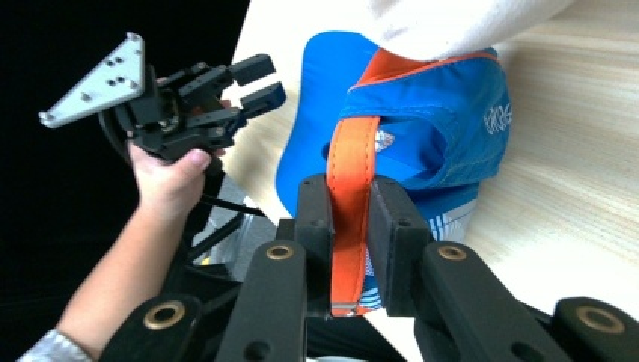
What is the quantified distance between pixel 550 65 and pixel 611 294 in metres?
0.125

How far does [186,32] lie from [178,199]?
93.1cm

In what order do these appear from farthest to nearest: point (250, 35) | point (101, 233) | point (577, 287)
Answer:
point (101, 233), point (250, 35), point (577, 287)

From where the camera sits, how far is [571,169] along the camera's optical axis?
6.89 inches

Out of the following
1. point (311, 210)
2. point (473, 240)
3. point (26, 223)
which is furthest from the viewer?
point (26, 223)

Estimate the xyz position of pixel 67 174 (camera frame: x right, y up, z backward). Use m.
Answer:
(-0.830, 0.021, -1.071)

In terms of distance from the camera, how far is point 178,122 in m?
0.286

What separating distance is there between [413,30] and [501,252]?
158mm

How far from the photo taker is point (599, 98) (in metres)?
0.169

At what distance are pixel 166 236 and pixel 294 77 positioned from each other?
0.747ft

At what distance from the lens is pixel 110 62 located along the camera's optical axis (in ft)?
0.807

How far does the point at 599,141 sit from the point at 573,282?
0.075 meters

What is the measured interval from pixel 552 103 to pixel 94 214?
1.402 meters

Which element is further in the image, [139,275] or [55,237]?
[55,237]

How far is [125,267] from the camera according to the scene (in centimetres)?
36.2

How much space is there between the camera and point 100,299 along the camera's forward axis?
35.9 centimetres

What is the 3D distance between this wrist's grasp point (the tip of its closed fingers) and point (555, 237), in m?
0.139

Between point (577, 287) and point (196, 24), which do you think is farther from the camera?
point (196, 24)

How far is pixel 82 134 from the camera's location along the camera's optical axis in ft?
3.415

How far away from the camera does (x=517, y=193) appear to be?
19.3cm

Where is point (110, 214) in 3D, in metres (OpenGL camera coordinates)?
(-0.789, -0.130, -1.234)

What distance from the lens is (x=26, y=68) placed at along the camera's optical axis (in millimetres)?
877

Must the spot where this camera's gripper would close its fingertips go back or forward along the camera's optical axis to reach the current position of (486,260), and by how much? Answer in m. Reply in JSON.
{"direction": "forward", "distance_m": 0.090}

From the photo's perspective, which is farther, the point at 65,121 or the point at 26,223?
the point at 26,223

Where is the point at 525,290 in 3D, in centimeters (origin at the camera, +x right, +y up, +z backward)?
(11.8, -6.3, -18.6)

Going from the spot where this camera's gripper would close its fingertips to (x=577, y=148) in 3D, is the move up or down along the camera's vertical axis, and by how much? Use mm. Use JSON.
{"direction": "up", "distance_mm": 24}

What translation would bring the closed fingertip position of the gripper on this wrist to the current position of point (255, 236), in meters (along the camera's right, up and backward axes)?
(-0.274, -0.225, -1.257)
